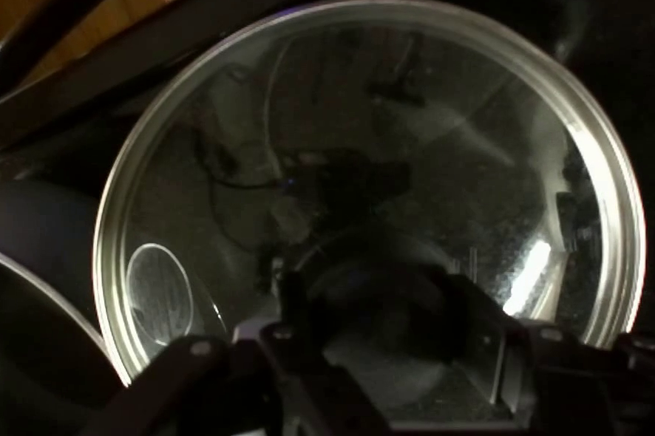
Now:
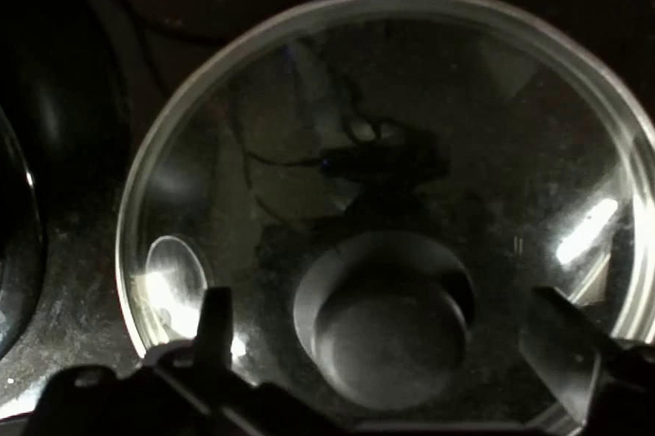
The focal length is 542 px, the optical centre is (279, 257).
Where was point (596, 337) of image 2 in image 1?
on the gripper
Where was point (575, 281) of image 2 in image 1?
hidden
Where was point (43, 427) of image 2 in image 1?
on the gripper
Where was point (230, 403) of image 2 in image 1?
on the gripper
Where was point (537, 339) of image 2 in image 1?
on the gripper
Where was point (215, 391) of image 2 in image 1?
on the gripper
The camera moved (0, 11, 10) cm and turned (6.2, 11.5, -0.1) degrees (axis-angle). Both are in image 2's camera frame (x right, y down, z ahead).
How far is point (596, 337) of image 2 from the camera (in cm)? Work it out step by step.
In image 1: it moves with the camera, so can't triangulate
Depth by eye ≈ 12.8 cm
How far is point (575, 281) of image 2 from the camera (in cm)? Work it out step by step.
In image 1: hidden, so can't triangulate
Depth by eye ≈ 20.1 cm
